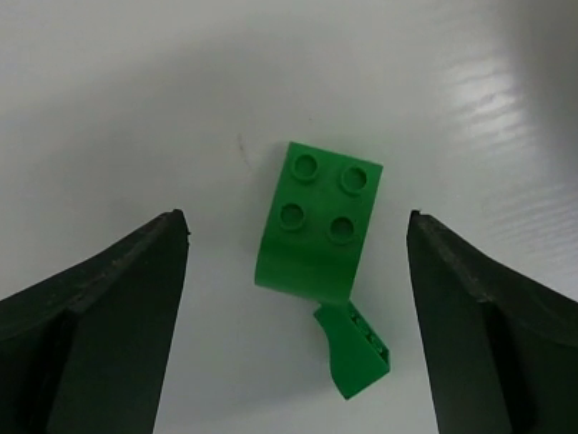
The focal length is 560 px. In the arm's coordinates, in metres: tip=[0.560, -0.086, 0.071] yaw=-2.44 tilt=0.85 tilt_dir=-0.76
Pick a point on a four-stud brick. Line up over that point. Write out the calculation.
Four-stud brick: pixel (322, 224)
Where the gripper would land: (308, 213)
Offset right in the picture ≈ 0.005 m
Offset up in the picture ≈ -0.004 m
Picture right, in the arm's axes = (cos(yaw), sin(yaw)) = (cos(-2.44), sin(-2.44)) = (-0.764, -0.645)
Picture up, in the arm's axes = (-sin(yaw), cos(yaw)) = (0.645, -0.764)
Move = offset right · picture right + offset up · picture up = 0.005 · (-0.764, -0.645) + (-0.004) · (0.645, -0.764) = (-0.006, 0.000) m
Target = tip + move = (0.560, -0.086) + (-0.006, 0.000) = (0.554, -0.086) m
Distance to move = √((-0.006)² + 0.000²) = 0.006 m
Lined up before the move (within 0.02 m)? 0.006 < 0.02, so yes
